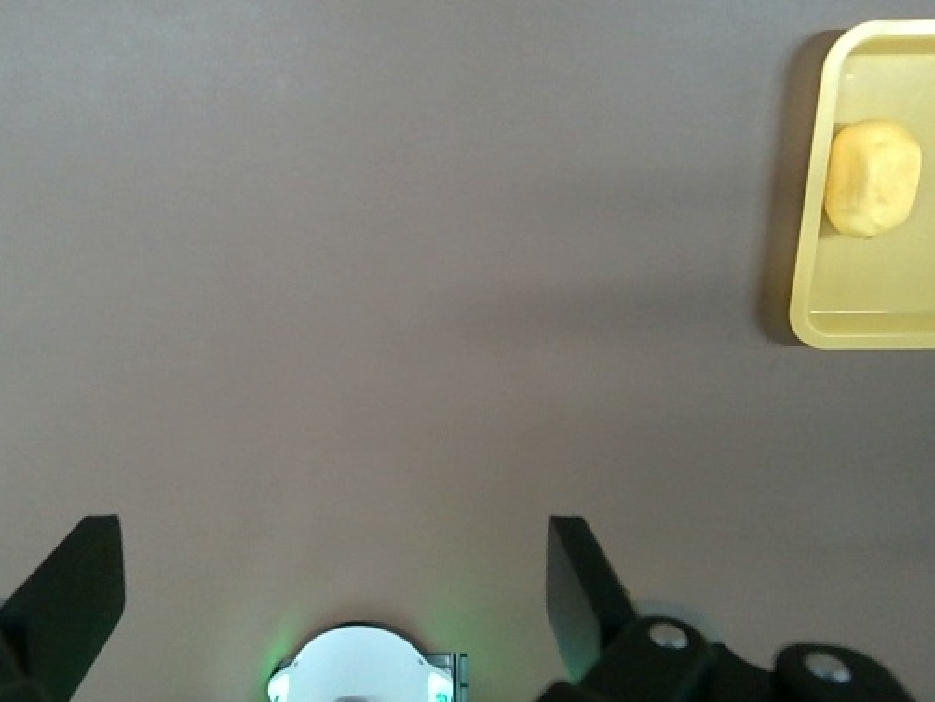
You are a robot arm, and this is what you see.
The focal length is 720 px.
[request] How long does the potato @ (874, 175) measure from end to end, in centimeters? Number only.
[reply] 8.9
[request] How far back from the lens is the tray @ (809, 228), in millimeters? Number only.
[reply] 587
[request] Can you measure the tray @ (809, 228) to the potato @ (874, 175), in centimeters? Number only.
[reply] 5.9
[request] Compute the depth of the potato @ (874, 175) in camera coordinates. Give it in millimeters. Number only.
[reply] 551
